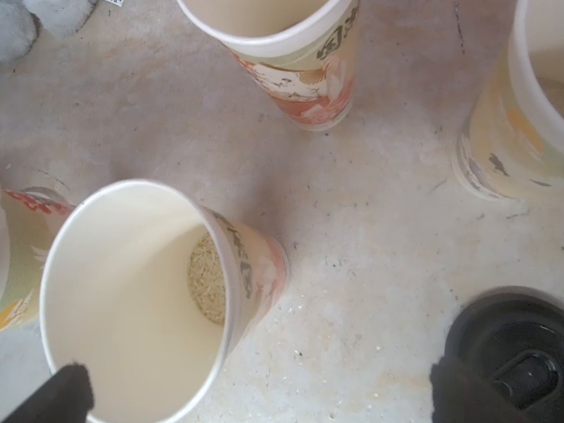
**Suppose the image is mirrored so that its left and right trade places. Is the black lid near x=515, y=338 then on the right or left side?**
Left

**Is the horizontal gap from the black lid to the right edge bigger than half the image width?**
No

